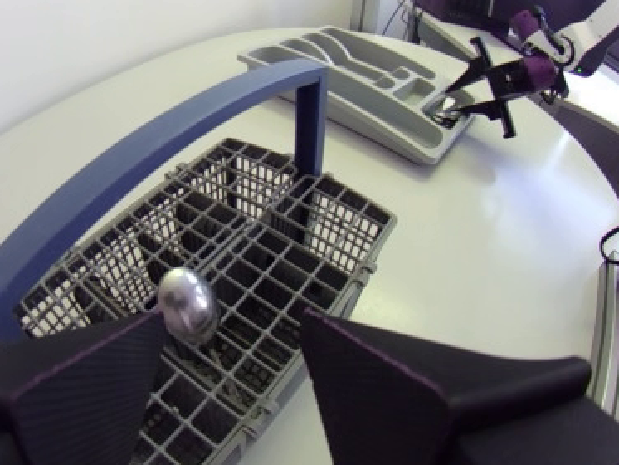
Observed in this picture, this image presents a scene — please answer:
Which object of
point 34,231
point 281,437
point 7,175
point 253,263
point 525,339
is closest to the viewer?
point 34,231

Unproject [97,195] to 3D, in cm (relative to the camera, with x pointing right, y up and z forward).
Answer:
(-6.4, 1.2, 10.1)

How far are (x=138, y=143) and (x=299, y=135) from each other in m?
0.142

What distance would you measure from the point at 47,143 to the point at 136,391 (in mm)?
533

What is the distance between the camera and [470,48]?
3.221 feet

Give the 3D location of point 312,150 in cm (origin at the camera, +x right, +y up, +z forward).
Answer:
(0.3, 5.5, 24.9)

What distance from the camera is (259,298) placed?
0.641 feet

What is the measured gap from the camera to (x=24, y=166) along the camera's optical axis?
41.0 centimetres

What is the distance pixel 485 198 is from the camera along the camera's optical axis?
1.562 ft

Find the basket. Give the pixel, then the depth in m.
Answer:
(75, 273), 0.193 m

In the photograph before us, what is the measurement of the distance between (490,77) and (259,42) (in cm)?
50.5

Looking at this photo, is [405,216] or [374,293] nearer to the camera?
[374,293]

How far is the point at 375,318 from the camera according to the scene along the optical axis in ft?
1.099

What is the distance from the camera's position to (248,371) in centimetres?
17.2

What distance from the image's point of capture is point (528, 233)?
444 mm

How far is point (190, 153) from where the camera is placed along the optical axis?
462mm

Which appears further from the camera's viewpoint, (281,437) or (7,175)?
(7,175)

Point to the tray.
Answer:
(337,78)
